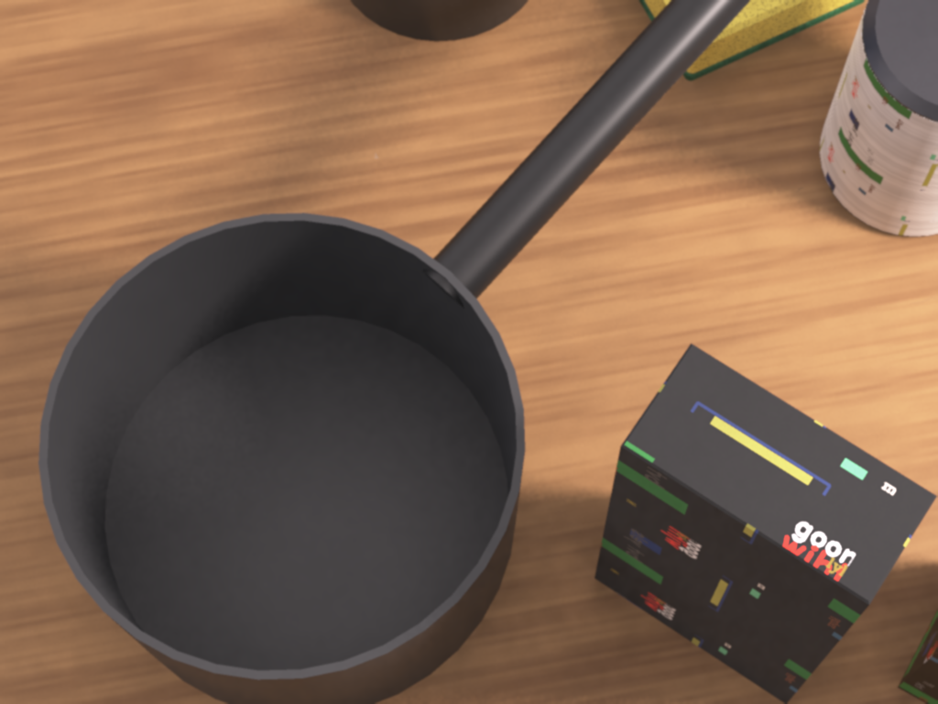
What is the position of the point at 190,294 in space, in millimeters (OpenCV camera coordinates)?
(-106, -22, 740)

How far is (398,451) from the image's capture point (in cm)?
77.1

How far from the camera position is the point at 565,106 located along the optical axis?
82.5 centimetres

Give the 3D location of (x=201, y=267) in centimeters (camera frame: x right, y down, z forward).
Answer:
(-10.0, -3.2, 72.6)

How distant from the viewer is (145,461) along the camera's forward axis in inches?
30.35

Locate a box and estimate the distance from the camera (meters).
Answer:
[751, 524], 0.579 meters

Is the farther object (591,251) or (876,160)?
(591,251)

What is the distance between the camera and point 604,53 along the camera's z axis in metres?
0.83

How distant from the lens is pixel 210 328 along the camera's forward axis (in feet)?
2.54

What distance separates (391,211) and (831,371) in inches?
7.56

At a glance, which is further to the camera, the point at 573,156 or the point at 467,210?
the point at 467,210

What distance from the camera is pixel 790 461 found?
0.58m

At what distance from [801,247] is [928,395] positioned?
3.13 inches

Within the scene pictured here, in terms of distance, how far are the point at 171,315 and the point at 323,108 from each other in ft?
0.43

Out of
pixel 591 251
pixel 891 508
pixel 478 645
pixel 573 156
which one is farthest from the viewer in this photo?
pixel 591 251

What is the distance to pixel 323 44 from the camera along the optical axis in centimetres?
83.7

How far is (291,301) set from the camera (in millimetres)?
776

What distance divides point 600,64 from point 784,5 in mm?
82
